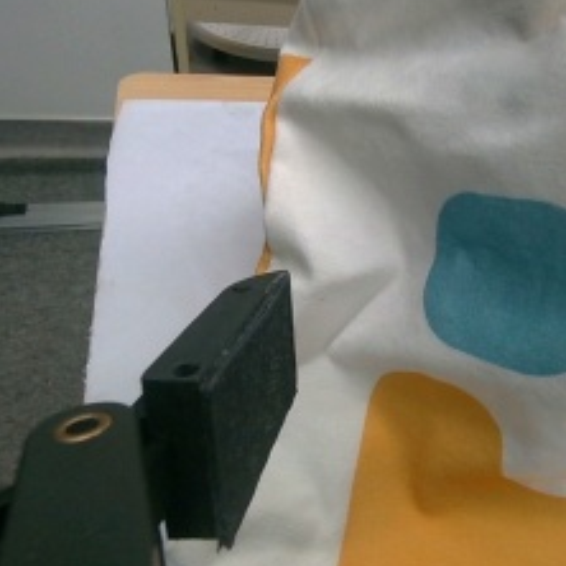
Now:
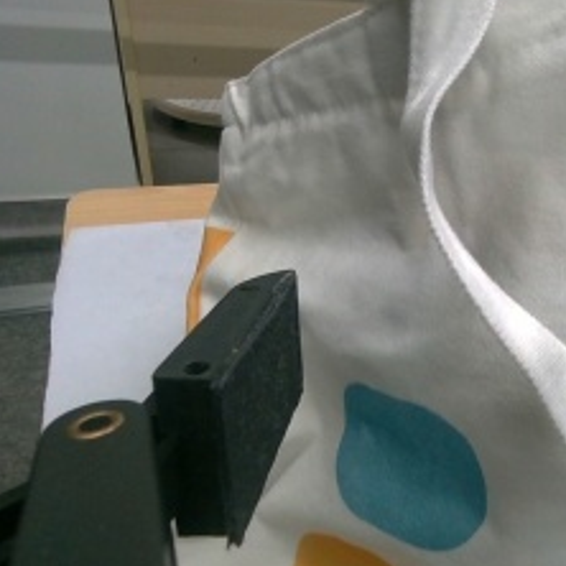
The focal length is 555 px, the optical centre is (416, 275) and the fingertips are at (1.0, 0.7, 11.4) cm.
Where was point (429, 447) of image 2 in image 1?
[545, 259]
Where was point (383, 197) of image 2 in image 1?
out of view
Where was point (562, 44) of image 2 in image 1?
out of view
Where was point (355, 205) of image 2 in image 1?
out of view
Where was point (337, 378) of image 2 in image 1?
[436, 190]
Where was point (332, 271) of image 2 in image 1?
[436, 71]
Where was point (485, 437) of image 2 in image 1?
out of view
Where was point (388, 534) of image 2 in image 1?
[488, 362]
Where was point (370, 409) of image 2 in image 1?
[473, 223]
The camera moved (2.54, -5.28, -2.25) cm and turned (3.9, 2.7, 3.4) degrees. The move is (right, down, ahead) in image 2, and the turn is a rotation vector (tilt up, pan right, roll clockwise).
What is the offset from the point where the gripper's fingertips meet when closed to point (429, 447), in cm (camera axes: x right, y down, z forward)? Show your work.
Match in image 1: (545, 259)
Lens distortion: small
With the camera's turn undone = (545, 259) rotated by (-3.9, -2.7, -3.4) degrees = (518, 290)
Parallax in y = 290 - 447 = -157 px
Pixels from centre = 290 - 275 = 15 px
Depth = (focal length * move down - pixels from centre * move ahead) / parallax = (555 * (-5.28) - 15 * (-2.25)) / (-157) = (-2930.4 - (-33.75)) / (-157) = -2896.65 / (-157) = 18.4 cm
Right of the camera = (x - centre x) * depth / focal length = (429 - 416) * 18.4 / 555 = 0.4 cm
Down from the camera = (y - centre y) * depth / focal length = (447 - 275) * 18.4 / 555 = 5.7 cm
From the fingertips = (right, down, depth) - fingertips = (0.4, 5.7, 18.4) - (1.0, 0.7, 11.4) = (-0.6, 5.0, 7.0) cm
Between the fingers? no
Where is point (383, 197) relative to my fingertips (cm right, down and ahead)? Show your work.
Match in image 1: out of view, so can't triangulate
Estimated depth ≈ 19.0 cm
Right of the camera = (x - centre x) * depth / focal length = (383 - 416) * 19.0 / 555 = -1.1 cm
Down from the camera = (y - centre y) * depth / focal length = (197 - 275) * 19.0 / 555 = -2.7 cm
From the fingertips = (right, down, depth) - fingertips = (-1.1, -2.7, 19.0) - (1.0, 0.7, 11.4) = (-2.1, -3.4, 7.6) cm
Between the fingers? no
